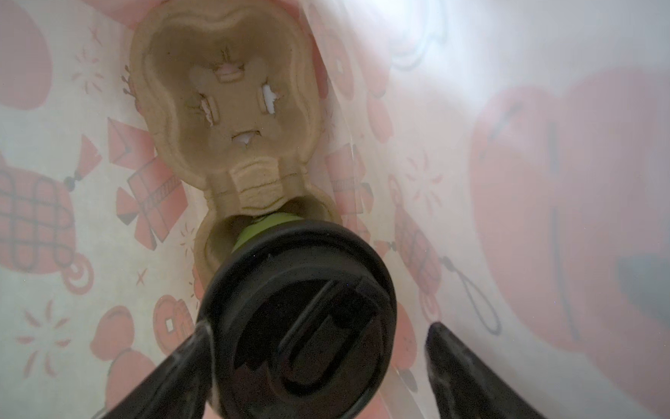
### How far off is the surface at [143, 81] from whoever took this picture (centimeters)? Just the number.
13.8

### Guess how far the surface at [323, 273] is from the lens. I need it in centimeters. Just the number.
9.4

### The surface at [152, 109] or the surface at [273, 414], farther from camera?
surface at [152, 109]

### What's the range from the camera to the surface at [155, 406] (centimeters)? Just the number.
6.4

